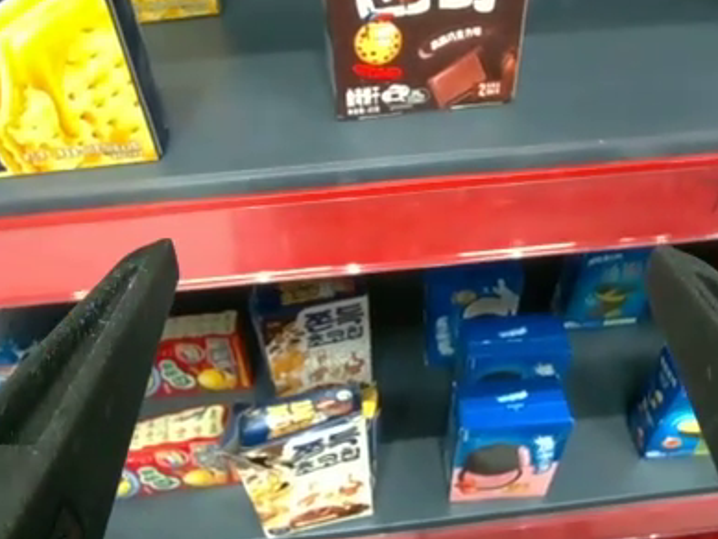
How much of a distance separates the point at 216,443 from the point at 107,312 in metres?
0.486

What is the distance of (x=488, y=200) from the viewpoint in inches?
11.01

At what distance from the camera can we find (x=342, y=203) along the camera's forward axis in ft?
0.894

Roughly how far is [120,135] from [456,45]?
0.516ft

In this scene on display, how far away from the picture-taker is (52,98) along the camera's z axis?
26.0 cm

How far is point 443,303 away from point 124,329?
1.864 ft

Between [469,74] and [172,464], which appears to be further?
[172,464]

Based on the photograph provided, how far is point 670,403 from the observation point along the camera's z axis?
1.838 ft

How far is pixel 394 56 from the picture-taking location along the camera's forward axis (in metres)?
0.285

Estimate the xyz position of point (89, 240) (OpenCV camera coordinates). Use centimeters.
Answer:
(-11.7, -1.2, 27.1)

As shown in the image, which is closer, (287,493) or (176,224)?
(176,224)

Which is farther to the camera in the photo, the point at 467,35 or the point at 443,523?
the point at 443,523

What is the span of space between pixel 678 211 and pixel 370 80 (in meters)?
0.159

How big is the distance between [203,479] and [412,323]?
0.298m

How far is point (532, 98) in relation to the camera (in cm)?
31.7

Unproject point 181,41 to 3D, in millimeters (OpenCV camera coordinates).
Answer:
(-108, -139, 383)

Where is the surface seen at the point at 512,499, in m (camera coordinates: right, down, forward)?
(0.149, 0.222, 0.582)

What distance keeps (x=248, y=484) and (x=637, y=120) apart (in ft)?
1.271

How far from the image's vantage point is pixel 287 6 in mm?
416

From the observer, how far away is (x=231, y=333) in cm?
59.6

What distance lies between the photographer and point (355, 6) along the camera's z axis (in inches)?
10.52
